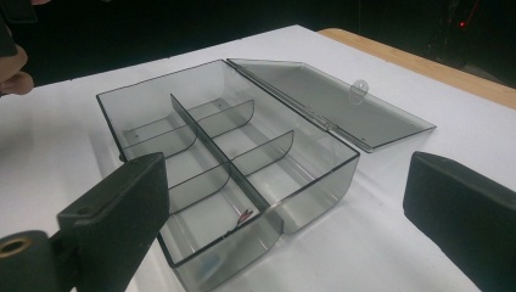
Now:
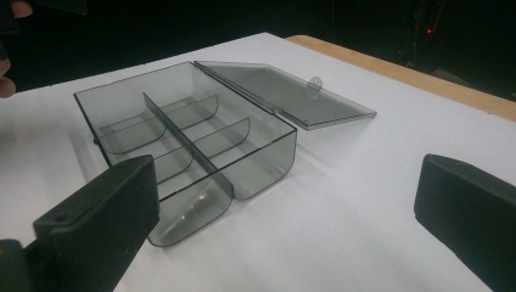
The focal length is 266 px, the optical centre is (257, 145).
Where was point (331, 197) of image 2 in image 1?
[394, 235]
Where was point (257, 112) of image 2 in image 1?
[304, 125]
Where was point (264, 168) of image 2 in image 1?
[318, 199]
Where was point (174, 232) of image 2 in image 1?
[214, 277]
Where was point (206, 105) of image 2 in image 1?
[241, 111]
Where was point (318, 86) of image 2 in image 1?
[363, 91]
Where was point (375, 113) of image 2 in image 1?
[434, 127]
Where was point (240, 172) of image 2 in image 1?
[293, 206]
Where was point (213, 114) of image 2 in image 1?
[247, 121]
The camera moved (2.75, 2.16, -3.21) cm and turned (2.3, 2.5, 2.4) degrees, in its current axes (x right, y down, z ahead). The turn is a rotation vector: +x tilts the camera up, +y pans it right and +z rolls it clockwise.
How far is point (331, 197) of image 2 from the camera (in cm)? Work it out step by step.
Match in image 1: (394, 235)
Lens distortion: small
Corrected for the turn = (394, 235) rotated by (-2.3, -2.5, -2.4) degrees = (385, 239)
Shift in x = 385 − 331 = 54 px
Pixels from centre = 385 − 257 = 128 px
Depth = (focal length × move right − pixels from centre × move ahead) / shift = (266 × 2.75 − 128 × (-3.21)) / 54 = (731.5 − (-410.88)) / 54 = 1142.38 / 54 = 21.2 cm
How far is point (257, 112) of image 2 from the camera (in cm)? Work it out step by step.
Match in image 1: (304, 125)
Lens distortion: small
Corrected for the turn = (304, 125) rotated by (-2.3, -2.5, -2.4) degrees = (291, 134)
Shift in x = 291 − 257 = 34 px
Pixels from centre = 291 − 257 = 34 px
Depth = (focal length × move right − pixels from centre × move ahead) / shift = (266 × 2.75 − 34 × (-3.21)) / 34 = (731.5 − (-109.14)) / 34 = 840.64 / 34 = 24.7 cm
